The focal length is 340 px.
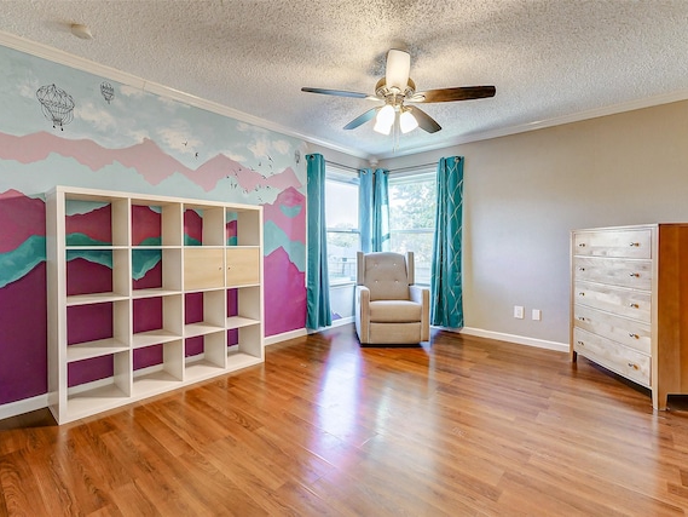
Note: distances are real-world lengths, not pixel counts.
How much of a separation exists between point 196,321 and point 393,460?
2178 mm

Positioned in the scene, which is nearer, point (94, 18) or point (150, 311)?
point (94, 18)

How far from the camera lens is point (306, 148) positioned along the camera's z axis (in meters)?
4.03

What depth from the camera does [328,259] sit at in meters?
4.40

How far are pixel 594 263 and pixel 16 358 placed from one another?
4292 millimetres

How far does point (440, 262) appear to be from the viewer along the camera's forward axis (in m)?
4.18

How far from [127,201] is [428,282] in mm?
3596

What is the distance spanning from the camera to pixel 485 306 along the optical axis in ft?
13.1

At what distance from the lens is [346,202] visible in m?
4.73

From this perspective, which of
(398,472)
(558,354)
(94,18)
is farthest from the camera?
(558,354)

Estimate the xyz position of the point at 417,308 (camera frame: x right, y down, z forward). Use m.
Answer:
(0.78, 0.53, 3.60)

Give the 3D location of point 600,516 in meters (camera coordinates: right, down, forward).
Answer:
(1.03, 1.03, 1.35)

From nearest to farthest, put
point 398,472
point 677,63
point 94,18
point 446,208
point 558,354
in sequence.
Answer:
point 398,472 < point 94,18 < point 677,63 < point 558,354 < point 446,208

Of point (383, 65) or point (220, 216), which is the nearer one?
point (383, 65)

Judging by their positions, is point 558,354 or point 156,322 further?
point 558,354

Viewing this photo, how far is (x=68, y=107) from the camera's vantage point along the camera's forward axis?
92.7 inches

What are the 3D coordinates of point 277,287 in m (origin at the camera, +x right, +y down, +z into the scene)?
(-0.74, 0.32, 3.77)

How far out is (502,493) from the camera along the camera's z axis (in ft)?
4.88

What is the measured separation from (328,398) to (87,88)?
282cm

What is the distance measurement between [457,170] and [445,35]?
2153 mm

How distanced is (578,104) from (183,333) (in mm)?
3964

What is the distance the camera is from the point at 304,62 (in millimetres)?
2407

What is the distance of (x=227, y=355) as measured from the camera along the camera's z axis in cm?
322
